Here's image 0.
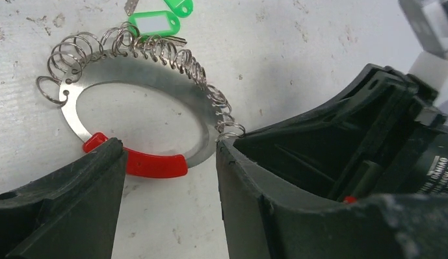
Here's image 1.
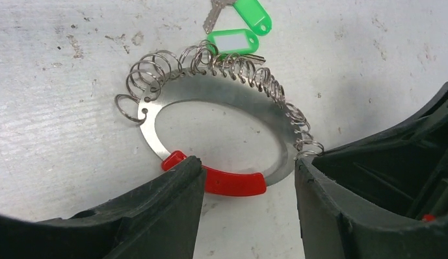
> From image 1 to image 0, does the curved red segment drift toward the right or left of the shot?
left
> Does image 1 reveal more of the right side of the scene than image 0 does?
no
